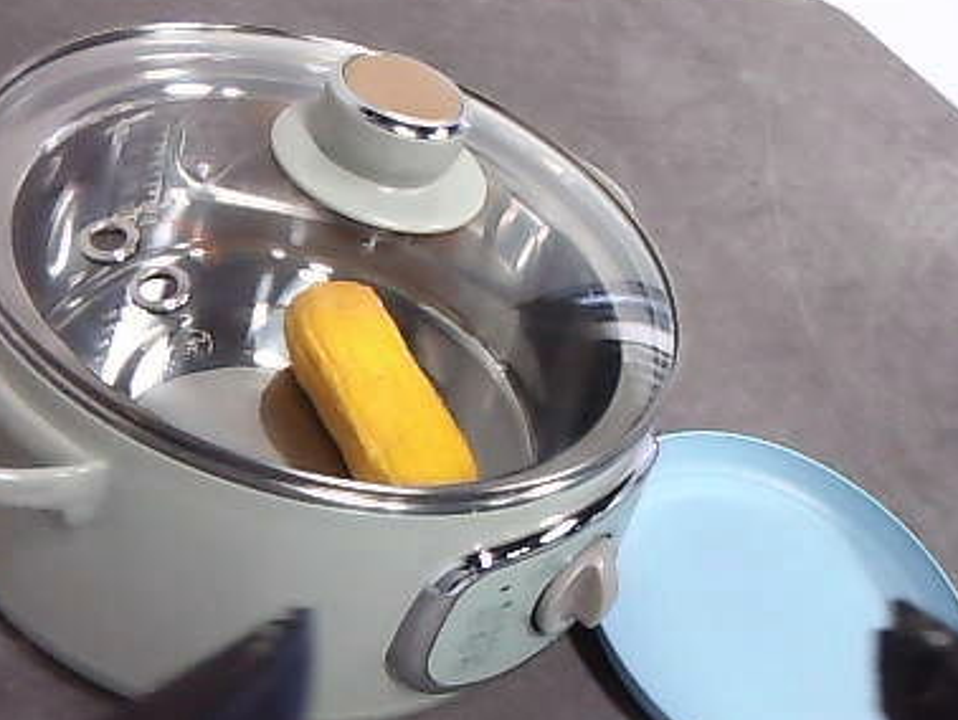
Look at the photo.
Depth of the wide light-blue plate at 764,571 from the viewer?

The wide light-blue plate at 764,571 sits about 54.3 centimetres away.

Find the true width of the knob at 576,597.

Best guess: 3.3 centimetres.

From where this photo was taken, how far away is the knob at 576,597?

Maybe 38.6 centimetres.

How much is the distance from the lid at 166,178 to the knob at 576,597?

Around 21.6 centimetres.

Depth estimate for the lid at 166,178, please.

About 42.5 centimetres.

